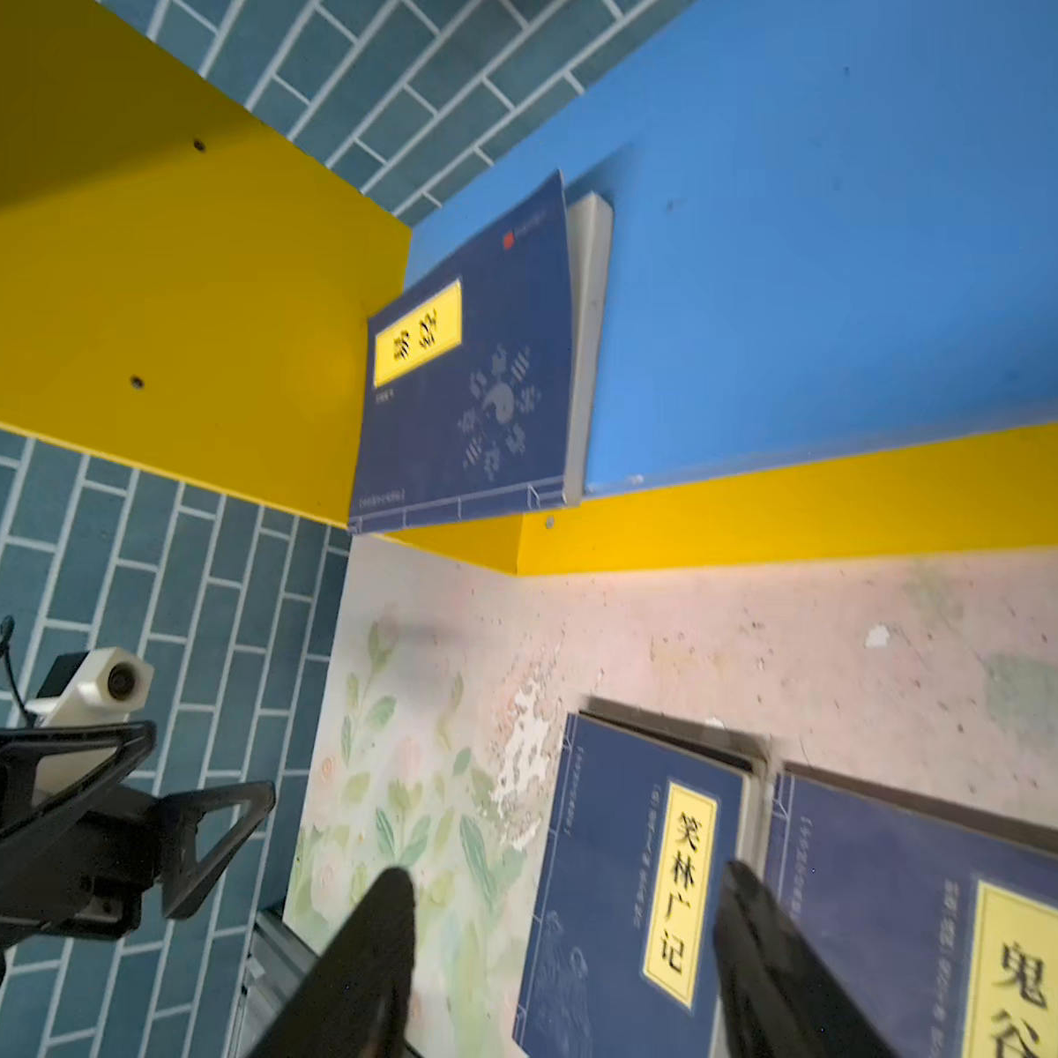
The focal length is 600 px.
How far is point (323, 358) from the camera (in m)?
0.359
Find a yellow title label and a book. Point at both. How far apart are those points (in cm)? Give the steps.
Yellow title label: at (689, 813), depth ≈ 31.1 cm
Book: at (483, 346), depth ≈ 28.7 cm
Difference across the image ≈ 24.3 cm
Depth difference = 31.1 - 28.7 = 2.4 cm
Total distance = sqrt(difference across the image^2 + depth difference^2) = sqrt(24.3^2 + 2.4^2) = 24.4 cm
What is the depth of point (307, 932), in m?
0.580
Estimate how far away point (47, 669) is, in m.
0.539
